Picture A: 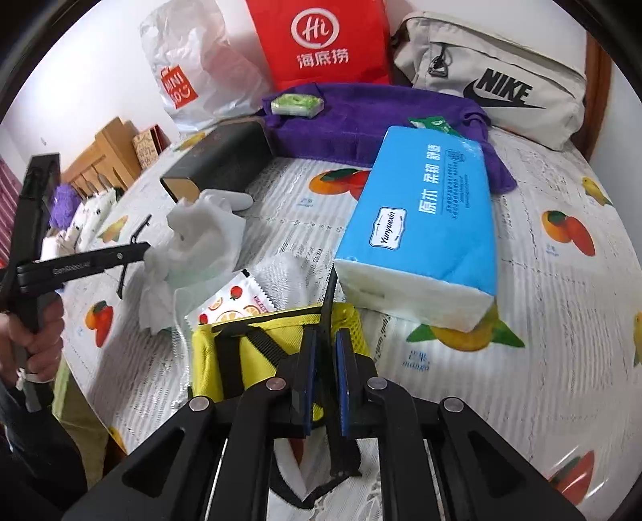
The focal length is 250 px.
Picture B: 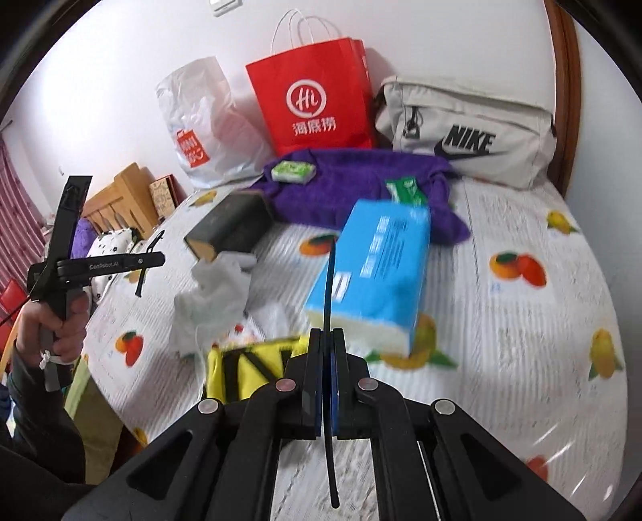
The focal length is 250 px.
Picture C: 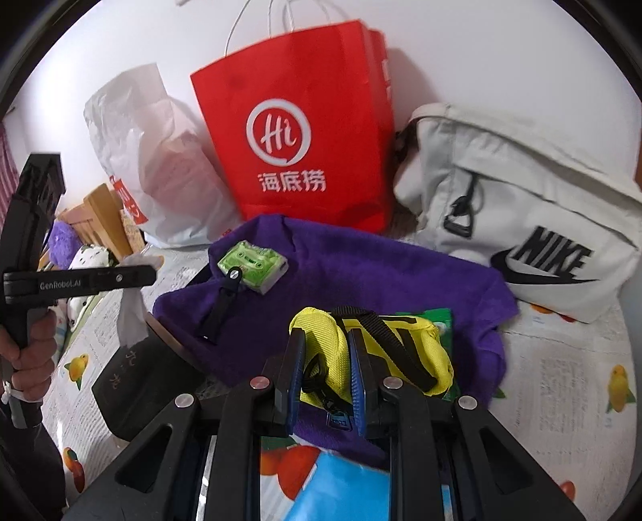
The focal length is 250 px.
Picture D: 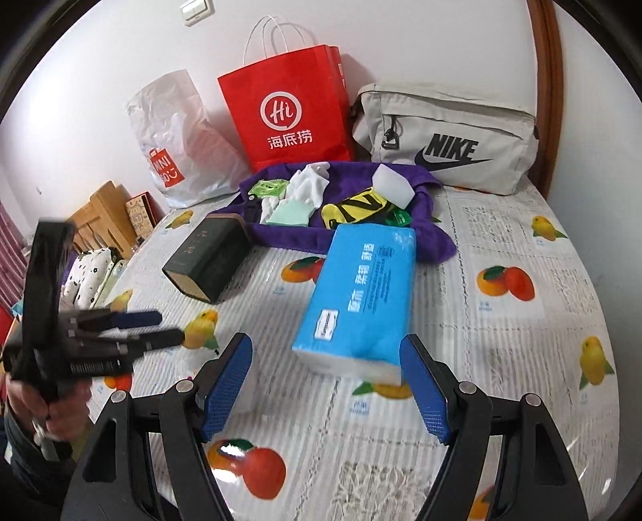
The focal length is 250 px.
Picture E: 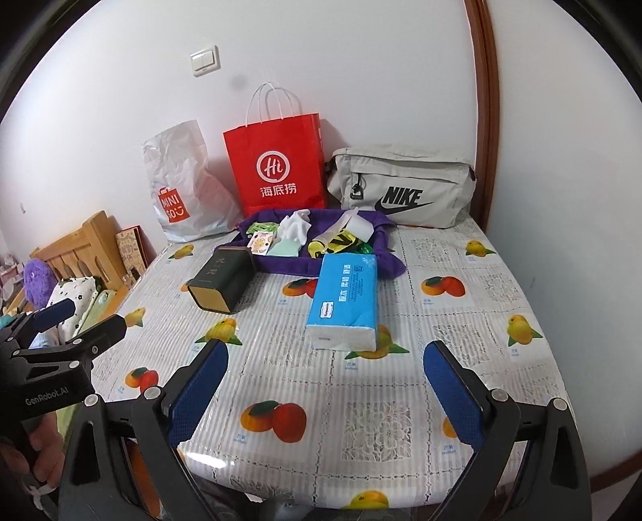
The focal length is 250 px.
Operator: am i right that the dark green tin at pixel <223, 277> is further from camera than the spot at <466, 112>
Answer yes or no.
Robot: No
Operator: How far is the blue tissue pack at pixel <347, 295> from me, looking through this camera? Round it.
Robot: 34 cm
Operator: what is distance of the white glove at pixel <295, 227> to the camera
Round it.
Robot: 55 cm
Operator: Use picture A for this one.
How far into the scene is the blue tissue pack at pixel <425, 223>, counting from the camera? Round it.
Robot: 12 cm
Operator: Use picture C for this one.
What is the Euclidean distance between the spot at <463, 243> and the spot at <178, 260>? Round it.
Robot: 42 cm
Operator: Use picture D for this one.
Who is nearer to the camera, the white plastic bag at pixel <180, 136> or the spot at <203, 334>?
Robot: The spot at <203, 334>
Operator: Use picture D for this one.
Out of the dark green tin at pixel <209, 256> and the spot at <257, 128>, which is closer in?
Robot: The dark green tin at pixel <209, 256>
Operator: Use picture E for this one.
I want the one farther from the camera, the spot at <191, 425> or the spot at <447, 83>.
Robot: The spot at <447, 83>
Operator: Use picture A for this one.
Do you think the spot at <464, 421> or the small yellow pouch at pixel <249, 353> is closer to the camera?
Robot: The spot at <464, 421>
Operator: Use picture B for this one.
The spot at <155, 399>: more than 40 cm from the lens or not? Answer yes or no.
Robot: No
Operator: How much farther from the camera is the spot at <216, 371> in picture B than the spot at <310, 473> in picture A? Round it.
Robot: 6 cm
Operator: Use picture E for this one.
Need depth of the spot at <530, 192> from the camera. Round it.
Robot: 44 cm
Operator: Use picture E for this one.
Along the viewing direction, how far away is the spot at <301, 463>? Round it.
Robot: 21 cm
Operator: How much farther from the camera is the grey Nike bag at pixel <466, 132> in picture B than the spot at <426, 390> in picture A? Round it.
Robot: 19 cm
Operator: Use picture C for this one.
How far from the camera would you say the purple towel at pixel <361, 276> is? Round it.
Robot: 28 cm
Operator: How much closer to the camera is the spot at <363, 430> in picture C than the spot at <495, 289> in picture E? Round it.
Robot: 32 cm
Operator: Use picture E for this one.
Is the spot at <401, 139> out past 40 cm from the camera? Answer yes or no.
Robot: Yes
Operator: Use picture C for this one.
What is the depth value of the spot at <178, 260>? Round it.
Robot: 37 cm
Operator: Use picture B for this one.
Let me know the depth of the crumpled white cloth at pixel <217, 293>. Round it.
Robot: 29 cm
